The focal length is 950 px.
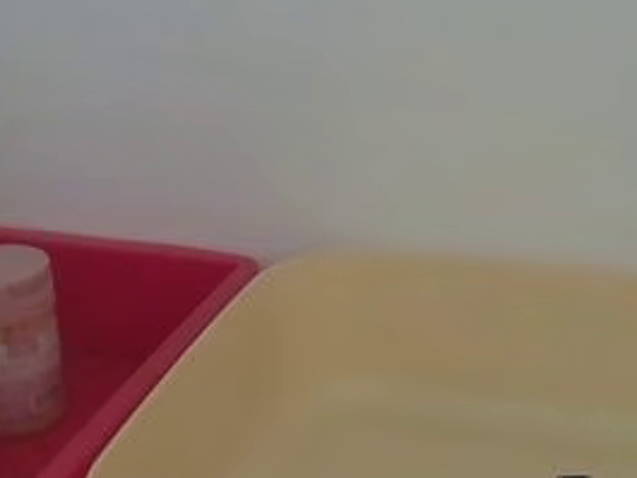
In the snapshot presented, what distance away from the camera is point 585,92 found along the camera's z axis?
15.86 inches

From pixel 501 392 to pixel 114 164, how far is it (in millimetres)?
228

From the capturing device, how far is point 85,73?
18.83 inches

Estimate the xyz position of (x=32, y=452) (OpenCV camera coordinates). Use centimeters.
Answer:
(-13.2, 9.9, 43.1)

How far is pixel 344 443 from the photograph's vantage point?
0.436 m

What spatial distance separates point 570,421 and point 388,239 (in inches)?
4.87

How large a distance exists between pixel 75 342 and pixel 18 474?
0.351ft

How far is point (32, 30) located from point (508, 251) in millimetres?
258

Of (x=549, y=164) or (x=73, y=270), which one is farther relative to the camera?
(x=73, y=270)

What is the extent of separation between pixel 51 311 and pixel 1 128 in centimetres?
12.3

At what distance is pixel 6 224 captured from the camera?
52.5cm

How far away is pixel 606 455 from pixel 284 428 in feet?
0.487

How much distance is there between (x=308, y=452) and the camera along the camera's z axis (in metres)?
0.430

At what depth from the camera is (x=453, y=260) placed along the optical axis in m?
0.448

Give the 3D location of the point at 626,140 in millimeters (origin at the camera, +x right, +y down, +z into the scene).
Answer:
(130, -41, 404)

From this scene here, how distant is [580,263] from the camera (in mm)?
431

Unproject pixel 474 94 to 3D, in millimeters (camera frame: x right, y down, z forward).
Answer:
(68, -63, 420)

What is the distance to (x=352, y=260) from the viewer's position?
45.9 centimetres

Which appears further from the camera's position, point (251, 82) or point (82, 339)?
point (82, 339)

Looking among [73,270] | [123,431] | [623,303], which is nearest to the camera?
[123,431]

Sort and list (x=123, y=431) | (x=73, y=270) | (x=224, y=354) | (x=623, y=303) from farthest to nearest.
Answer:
(x=73, y=270) → (x=623, y=303) → (x=224, y=354) → (x=123, y=431)

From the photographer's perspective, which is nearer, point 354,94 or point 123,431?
point 123,431

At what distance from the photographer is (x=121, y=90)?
1.560 feet
